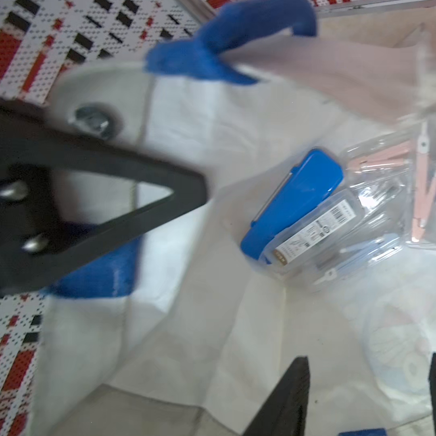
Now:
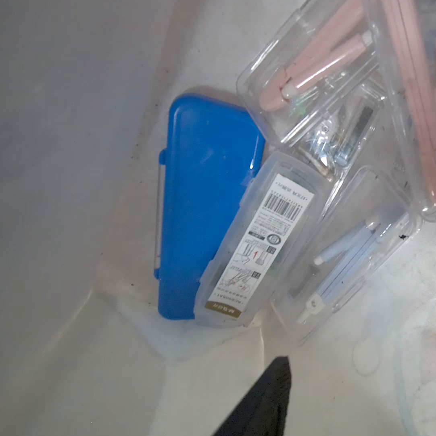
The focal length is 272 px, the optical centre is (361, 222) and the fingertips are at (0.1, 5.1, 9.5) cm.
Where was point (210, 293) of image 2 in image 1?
[278, 245]
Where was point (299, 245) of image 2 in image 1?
[335, 239]
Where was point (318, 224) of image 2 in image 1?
[349, 232]
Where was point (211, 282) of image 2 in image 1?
[281, 239]
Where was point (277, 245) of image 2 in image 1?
[326, 233]
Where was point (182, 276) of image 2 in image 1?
[265, 230]
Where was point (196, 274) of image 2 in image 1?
[274, 232]
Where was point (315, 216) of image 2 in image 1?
[350, 227]
